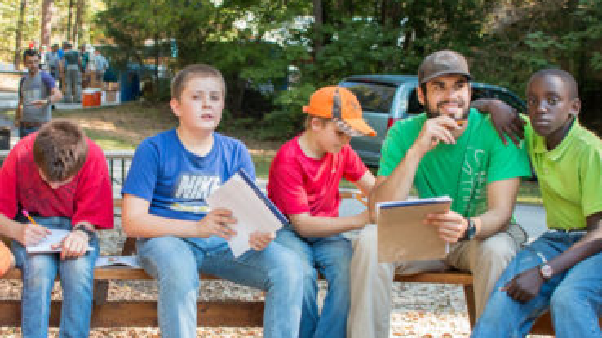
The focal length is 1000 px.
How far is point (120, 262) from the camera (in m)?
4.488
